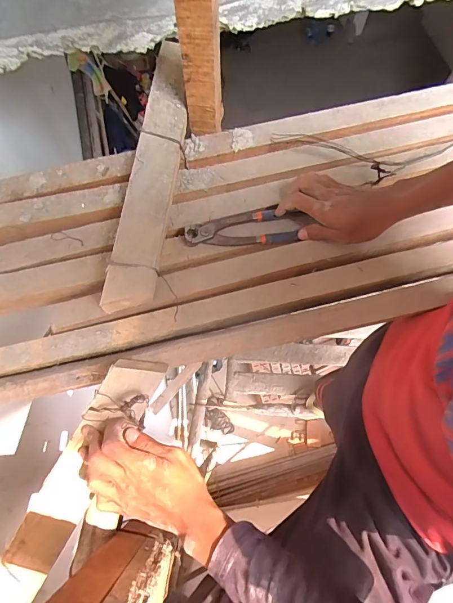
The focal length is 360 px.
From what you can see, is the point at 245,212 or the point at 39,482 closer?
the point at 245,212

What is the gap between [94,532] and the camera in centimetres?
42.2

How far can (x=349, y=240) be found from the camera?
1.487ft

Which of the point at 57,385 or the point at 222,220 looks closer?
the point at 57,385

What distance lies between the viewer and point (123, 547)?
1.322ft

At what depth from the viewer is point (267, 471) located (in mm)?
2643

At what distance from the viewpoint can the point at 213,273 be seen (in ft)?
1.538

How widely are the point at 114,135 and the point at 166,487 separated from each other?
2160mm

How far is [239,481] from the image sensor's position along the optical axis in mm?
2587

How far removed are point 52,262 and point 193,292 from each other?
18.7cm

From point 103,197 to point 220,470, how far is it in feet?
8.328

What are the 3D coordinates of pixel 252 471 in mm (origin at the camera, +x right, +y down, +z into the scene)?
(191, 1245, 2637)

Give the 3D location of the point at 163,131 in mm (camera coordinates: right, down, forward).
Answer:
(-86, -232, 493)

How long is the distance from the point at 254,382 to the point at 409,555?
34.33 inches

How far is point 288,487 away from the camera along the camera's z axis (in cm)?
257.9

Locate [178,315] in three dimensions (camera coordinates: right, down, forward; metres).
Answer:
(-0.059, 0.018, 0.449)

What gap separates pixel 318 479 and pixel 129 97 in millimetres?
2881

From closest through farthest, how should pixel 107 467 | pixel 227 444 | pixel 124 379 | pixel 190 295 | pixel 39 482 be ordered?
1. pixel 107 467
2. pixel 124 379
3. pixel 190 295
4. pixel 39 482
5. pixel 227 444

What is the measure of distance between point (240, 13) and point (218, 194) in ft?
1.198

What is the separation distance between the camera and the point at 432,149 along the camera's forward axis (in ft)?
1.759

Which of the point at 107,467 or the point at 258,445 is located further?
the point at 258,445

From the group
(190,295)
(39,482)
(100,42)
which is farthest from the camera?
(39,482)

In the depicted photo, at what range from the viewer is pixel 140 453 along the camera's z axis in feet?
1.206
